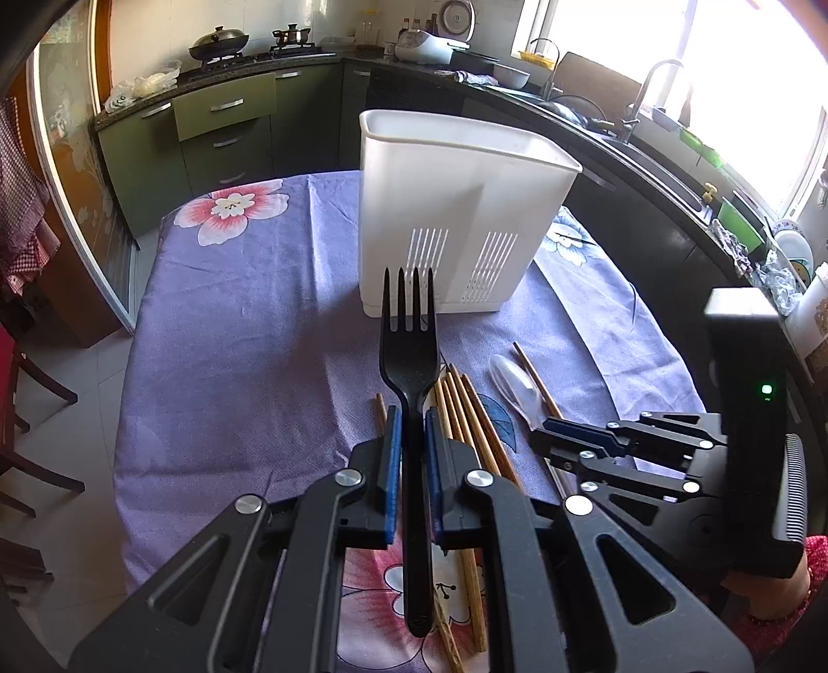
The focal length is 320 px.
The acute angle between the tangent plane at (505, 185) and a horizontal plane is 87 deg.
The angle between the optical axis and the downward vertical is 37 deg.
